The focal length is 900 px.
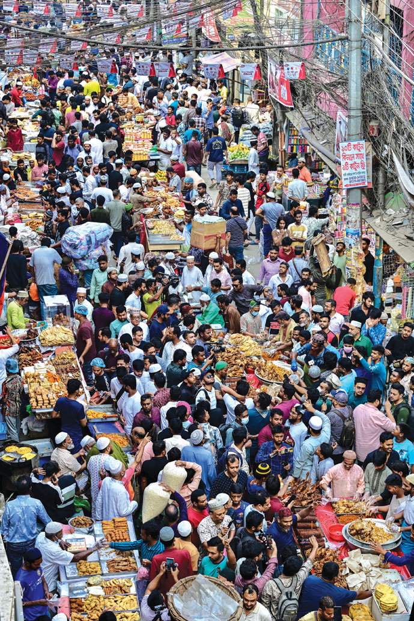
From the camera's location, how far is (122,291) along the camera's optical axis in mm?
12766

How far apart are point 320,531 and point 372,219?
23.6ft

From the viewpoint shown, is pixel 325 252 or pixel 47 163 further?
pixel 47 163

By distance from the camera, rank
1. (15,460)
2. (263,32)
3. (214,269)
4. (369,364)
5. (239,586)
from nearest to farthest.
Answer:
(239,586), (15,460), (369,364), (214,269), (263,32)

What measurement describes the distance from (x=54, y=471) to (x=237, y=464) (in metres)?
1.75

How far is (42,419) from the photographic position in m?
10.6

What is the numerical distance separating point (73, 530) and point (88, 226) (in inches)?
263

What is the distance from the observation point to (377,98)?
46.7ft

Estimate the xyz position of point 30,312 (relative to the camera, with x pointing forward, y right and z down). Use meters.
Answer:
(13.65, -2.67, 0.03)

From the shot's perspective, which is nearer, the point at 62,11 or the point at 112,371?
the point at 112,371

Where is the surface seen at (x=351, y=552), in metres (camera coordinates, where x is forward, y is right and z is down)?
(8.28, 1.32, 2.22)

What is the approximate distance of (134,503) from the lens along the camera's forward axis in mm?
8742

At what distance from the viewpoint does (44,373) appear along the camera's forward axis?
36.6ft

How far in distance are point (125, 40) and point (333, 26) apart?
176 inches

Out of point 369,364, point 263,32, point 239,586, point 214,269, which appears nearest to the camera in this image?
point 239,586

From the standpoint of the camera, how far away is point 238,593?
734cm

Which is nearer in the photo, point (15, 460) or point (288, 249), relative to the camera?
point (15, 460)

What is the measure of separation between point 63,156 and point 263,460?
1131cm

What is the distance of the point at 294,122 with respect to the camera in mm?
20297

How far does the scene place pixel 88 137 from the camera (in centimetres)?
2003

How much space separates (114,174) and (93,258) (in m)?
3.38

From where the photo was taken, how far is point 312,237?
15250 mm

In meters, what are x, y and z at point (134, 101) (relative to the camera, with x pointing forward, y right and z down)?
(25.41, -2.05, -5.87)
